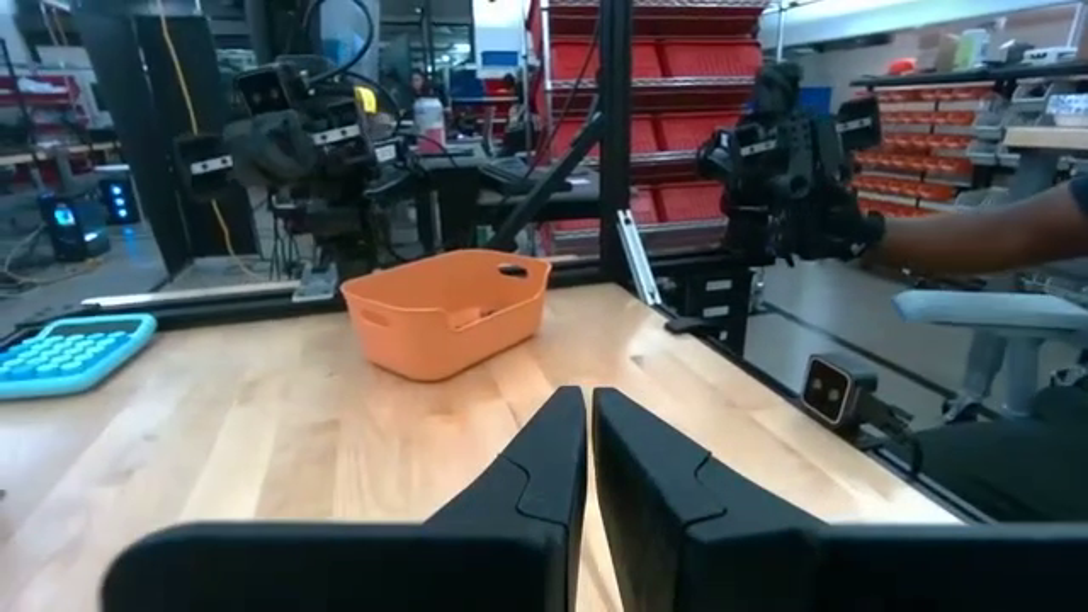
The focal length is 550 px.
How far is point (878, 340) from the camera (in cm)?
247.0
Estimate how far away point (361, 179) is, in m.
0.658
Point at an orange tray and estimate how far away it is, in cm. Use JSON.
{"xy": [425, 332], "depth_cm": 50.0}
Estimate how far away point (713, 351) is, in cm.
57.7
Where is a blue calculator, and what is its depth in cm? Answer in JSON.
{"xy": [65, 357], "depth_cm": 52.5}
